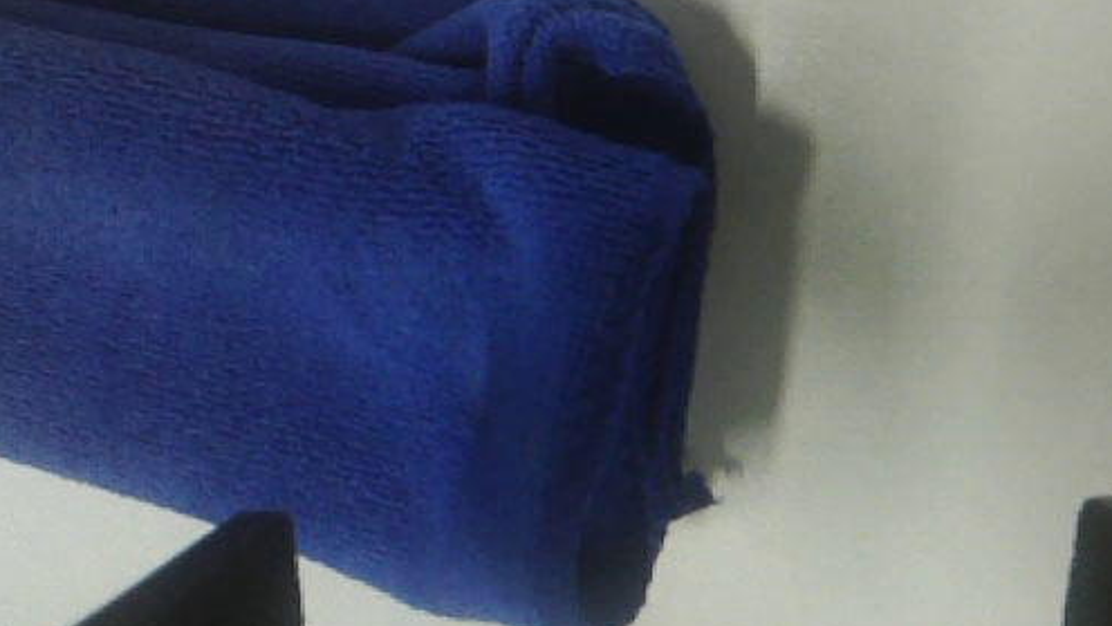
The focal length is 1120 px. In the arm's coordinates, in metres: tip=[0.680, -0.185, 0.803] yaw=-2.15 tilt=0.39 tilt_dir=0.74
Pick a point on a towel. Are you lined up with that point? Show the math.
Towel: at (299, 313)
Spot straight below the gripper: (802, 418)
Gap right in the image ≈ -0.062 m
Gap up in the image ≈ 0.019 m
Image right, in the arm's axes = (cos(yaw), sin(yaw)) = (cos(-2.15), sin(-2.15)) = (-0.547, -0.837)
Image up, in the arm's axes = (-sin(yaw), cos(yaw)) = (0.837, -0.547)
Move = gap right · image right + gap up · image up = -0.062 · (-0.547, -0.837) + 0.019 · (0.837, -0.547) = (0.050, 0.042) m
Target = tip + move = (0.680, -0.185) + (0.050, 0.042) = (0.730, -0.143) m
Length of the move = √(0.050² + 0.042²) = 0.065 m
Lined up (within 0.02 m)? 0.065 ≥ 0.02, so no
